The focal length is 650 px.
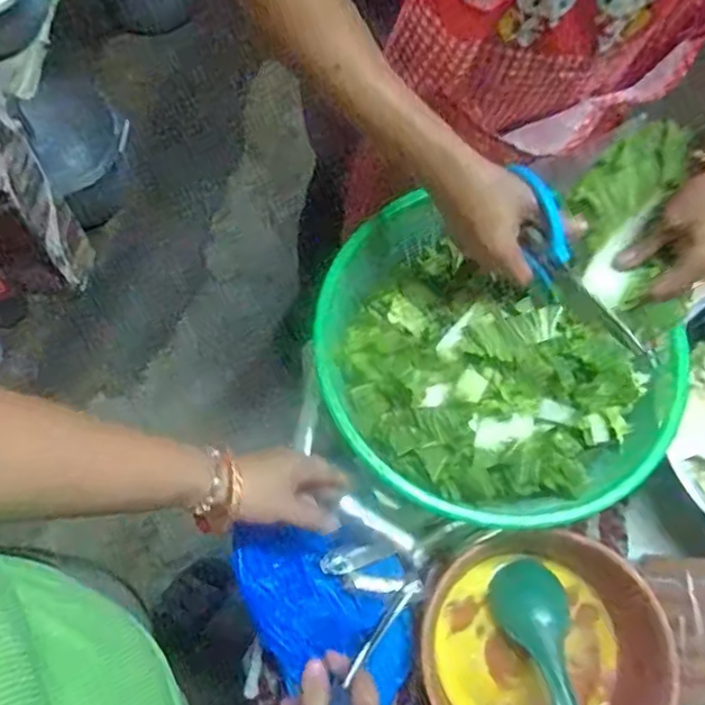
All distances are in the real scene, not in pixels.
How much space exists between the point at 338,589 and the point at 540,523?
198 mm

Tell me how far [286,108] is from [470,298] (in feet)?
3.527

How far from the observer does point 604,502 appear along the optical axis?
0.563m

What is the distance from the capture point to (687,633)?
2.012 feet

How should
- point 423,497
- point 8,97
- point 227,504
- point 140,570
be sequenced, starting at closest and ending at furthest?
point 227,504 → point 423,497 → point 8,97 → point 140,570

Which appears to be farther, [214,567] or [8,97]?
[214,567]

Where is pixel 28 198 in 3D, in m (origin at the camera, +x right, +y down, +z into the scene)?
(-0.586, -0.278, 1.167)

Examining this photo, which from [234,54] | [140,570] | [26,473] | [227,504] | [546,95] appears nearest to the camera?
[26,473]

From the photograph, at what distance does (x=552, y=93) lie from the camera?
2.041ft

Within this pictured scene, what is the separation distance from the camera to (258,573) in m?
0.582

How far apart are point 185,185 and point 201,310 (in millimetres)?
292

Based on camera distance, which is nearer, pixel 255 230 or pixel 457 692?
pixel 457 692

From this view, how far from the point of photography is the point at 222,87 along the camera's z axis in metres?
1.490

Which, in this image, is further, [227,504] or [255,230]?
[255,230]

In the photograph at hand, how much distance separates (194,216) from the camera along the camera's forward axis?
5.150 ft

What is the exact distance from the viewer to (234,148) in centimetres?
153.1

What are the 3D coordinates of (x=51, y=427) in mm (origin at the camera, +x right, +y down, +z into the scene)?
(-205, 51, 432)

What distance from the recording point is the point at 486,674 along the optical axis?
61.6 centimetres

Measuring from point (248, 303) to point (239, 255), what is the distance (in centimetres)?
15.2

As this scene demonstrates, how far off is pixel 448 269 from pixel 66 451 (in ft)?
1.442

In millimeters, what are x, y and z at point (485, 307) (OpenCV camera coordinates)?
(119, -40, 594)

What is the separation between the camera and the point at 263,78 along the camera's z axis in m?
1.492

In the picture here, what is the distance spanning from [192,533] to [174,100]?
959 mm
